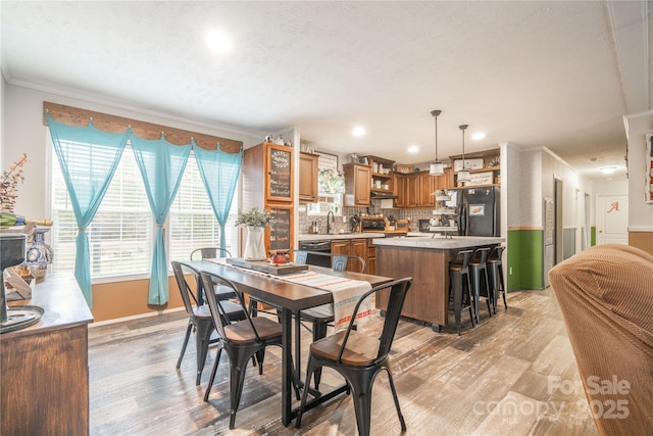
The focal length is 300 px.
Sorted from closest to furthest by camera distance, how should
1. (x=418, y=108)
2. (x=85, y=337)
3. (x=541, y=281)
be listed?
(x=85, y=337), (x=418, y=108), (x=541, y=281)

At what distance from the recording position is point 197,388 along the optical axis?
216cm

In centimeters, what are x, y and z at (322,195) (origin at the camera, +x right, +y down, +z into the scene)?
(-7, -43, 580)

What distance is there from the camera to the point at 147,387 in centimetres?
217

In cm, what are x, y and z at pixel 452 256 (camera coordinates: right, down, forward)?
(146, 45, 351)

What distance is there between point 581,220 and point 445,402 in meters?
8.86

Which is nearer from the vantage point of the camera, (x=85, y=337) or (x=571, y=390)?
(x=85, y=337)

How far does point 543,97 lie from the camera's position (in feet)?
10.6

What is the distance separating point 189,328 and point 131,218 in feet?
6.43

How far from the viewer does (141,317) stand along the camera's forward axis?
144 inches

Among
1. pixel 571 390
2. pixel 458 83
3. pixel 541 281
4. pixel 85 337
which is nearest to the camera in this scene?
pixel 85 337

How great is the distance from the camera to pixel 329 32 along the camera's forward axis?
2.16 metres

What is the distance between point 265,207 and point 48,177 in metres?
2.30

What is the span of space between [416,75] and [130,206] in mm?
3533

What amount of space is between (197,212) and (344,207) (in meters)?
2.96

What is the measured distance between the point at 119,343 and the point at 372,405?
2.49 m

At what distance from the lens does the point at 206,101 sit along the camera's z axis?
346cm

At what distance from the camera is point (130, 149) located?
3.63 metres

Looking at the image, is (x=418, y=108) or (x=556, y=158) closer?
(x=418, y=108)

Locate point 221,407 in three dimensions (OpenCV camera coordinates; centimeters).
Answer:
(-67, 122, 194)

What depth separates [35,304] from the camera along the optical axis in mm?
1375

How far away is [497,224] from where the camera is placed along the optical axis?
5.04 metres

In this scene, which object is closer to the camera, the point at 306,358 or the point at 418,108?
the point at 306,358
